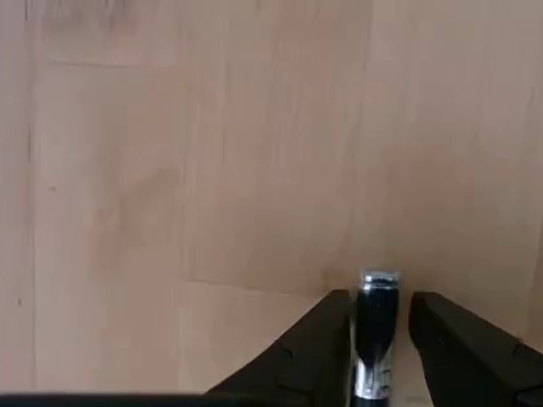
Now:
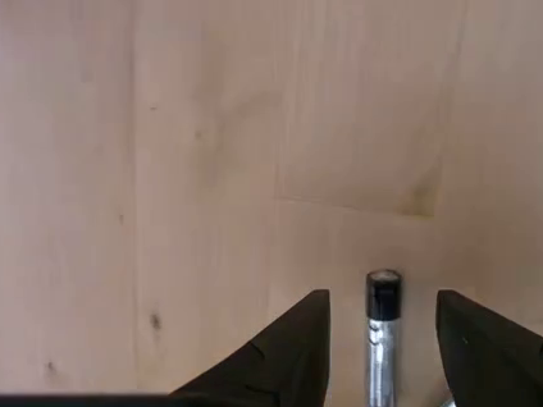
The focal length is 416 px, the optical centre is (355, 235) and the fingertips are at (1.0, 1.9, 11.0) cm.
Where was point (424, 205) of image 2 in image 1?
[332, 286]
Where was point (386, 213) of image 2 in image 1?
[293, 294]
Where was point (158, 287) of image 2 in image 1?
[58, 372]
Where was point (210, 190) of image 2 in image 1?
[113, 271]
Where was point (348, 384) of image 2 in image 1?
out of view
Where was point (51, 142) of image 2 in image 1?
out of view
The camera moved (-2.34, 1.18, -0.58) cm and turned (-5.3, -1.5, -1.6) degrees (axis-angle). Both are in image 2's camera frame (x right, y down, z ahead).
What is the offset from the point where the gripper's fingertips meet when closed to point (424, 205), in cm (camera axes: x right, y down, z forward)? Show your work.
In image 1: (332, 286)
Lens distortion: small
With the camera's turn undone = (332, 286) rotated by (5.3, 1.5, 1.6) degrees = (342, 247)
Disparity in x = 342 − 424 = -82 px
Pixels from centre = 342 − 355 = -13 px
Depth = (focal length × move right − pixels from centre × move ahead) / disparity = (416 × (-2.34) − (-13) × (-0.58)) / (-82) = (-973.44 − 7.54) / (-82) = -980.98 / (-82) = 12.0 cm
Right of the camera = (x − centre x) × depth / focal length = (424 − 355) × 12.0 / 416 = 2.0 cm
Down from the camera = (y − centre y) × depth / focal length = (205 − 235) × 12.0 / 416 = -0.9 cm
From the fingertips = (right, down, depth) − fingertips = (2.0, -0.9, 12.0) − (1.0, 1.9, 11.0) = (1.0, -2.8, 1.0) cm
Is that point where the fingertips would close? no
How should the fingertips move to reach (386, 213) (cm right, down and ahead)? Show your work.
In image 1: (293, 294)
Lens distortion: small
With the camera's turn undone = (293, 294) rotated by (5.3, 1.5, 1.6) degrees = (304, 253)
Disparity in x = 304 − 386 = -82 px
Pixels from centre = 304 − 355 = -51 px
Depth = (focal length × move right − pixels from centre × move ahead) / disparity = (416 × (-2.34) − (-51) × (-0.58)) / (-82) = (-973.44 − 29.58) / (-82) = -1003.02 / (-82) = 12.2 cm
Right of the camera = (x − centre x) × depth / focal length = (386 − 355) × 12.2 / 416 = 0.9 cm
Down from the camera = (y − centre y) × depth / focal length = (213 − 235) × 12.2 / 416 = -0.6 cm
From the fingertips = (right, down, depth) − fingertips = (0.9, -0.6, 12.2) − (1.0, 1.9, 11.0) = (-0.1, -2.5, 1.2) cm
Is that point where the fingertips would close? no
